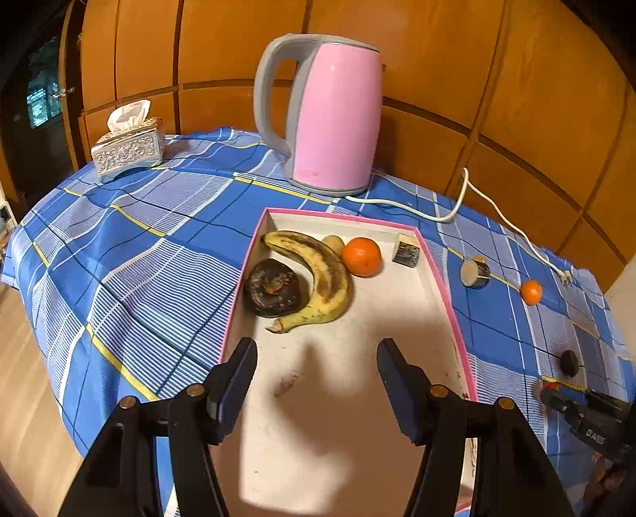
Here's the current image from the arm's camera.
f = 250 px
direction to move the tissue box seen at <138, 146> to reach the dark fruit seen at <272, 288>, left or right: right
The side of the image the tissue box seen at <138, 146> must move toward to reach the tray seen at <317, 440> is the right.
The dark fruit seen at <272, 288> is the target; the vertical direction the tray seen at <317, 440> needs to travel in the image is up.
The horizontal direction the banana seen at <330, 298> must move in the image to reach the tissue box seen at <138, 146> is left.
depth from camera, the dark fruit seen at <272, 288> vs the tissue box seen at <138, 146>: closer
